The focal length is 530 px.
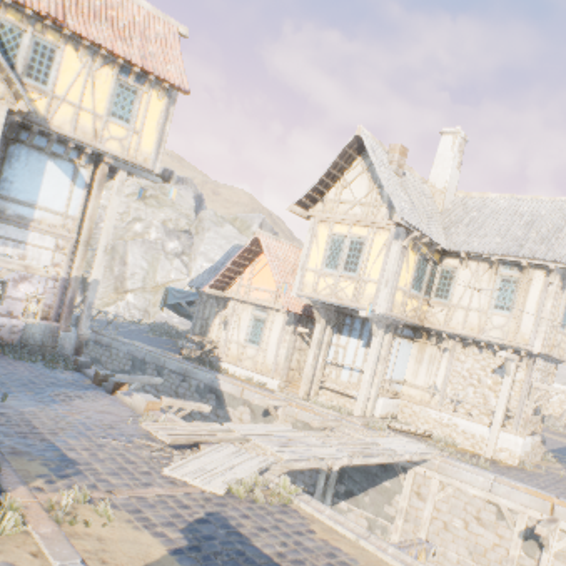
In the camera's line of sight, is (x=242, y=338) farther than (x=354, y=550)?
Yes

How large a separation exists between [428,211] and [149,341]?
17261mm

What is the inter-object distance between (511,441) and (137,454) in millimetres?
12668

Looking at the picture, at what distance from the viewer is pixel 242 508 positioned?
8.57 metres

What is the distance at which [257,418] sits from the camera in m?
20.3

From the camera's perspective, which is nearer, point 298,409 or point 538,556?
point 538,556

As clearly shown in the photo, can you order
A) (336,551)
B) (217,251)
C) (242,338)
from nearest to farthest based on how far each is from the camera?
(336,551), (242,338), (217,251)

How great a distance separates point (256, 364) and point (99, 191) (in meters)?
9.02

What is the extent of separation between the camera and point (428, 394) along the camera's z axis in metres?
19.7

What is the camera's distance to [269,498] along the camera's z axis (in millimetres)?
9252

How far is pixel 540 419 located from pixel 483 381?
3121 millimetres

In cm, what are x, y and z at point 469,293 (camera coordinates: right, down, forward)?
(696, 39, 1888)

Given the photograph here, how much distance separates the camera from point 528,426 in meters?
17.0

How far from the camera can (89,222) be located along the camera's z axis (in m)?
19.8

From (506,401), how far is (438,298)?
15.3ft

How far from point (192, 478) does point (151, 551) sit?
267 centimetres

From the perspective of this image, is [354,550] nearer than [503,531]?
Yes

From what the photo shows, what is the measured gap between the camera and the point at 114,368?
27.0 metres

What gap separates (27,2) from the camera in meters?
17.7

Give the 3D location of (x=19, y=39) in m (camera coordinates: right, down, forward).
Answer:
(-7.30, -6.87, 17.98)

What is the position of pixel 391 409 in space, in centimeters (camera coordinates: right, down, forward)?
(424, 493, 1983)

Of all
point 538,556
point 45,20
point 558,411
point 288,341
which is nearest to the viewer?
point 538,556

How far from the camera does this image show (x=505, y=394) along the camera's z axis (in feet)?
56.6
